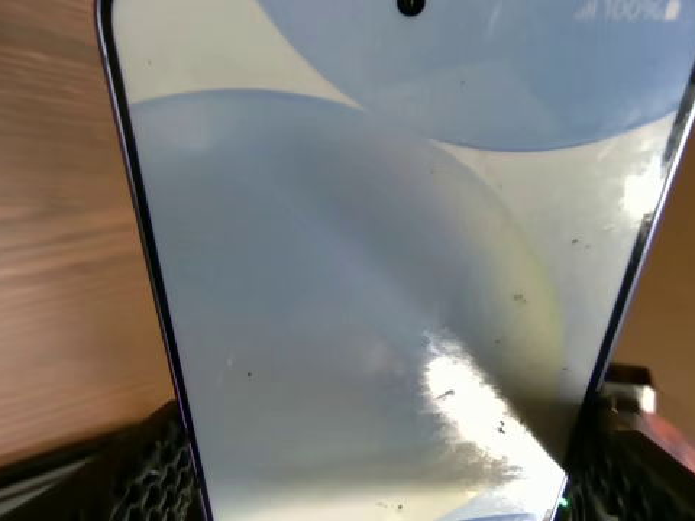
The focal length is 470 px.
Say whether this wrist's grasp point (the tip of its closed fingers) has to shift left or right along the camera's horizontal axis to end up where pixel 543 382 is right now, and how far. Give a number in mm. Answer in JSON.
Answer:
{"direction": "right", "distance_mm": 33}

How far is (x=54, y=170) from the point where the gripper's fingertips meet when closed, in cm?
24.6

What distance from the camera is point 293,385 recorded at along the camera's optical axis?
8.5cm

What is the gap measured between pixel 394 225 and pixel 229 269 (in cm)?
2.7

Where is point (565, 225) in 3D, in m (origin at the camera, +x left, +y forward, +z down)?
(-0.033, 0.070, -0.005)

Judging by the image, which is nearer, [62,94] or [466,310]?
[466,310]

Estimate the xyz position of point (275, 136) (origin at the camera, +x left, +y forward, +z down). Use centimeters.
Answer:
(1.0, 6.5, -1.7)

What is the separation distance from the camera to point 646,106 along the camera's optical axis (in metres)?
0.062

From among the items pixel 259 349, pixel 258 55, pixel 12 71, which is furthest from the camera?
pixel 12 71

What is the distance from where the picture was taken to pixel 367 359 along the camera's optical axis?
0.082 metres

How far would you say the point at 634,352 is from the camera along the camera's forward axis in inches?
33.17

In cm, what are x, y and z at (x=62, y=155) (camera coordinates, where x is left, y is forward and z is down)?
(15.5, 26.0, -5.7)

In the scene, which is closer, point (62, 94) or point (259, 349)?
point (259, 349)

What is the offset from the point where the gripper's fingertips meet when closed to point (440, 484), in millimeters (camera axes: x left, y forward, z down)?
(-17, 2, 13)

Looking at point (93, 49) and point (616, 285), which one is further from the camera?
point (93, 49)

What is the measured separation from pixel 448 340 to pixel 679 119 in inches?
1.87

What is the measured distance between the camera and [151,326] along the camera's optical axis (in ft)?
1.186

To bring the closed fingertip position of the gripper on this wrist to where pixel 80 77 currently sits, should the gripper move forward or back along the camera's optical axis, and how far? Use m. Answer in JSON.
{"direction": "forward", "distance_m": 0.151}

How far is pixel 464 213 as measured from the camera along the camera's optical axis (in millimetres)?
70

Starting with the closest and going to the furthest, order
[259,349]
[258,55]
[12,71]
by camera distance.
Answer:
[258,55], [259,349], [12,71]

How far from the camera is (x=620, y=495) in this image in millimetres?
75

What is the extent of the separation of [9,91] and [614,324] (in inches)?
10.75

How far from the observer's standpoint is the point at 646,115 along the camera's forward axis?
63mm

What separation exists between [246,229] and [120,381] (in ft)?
1.154

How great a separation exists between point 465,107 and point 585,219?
26 millimetres

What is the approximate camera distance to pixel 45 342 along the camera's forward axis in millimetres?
311

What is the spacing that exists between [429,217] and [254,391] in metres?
0.045
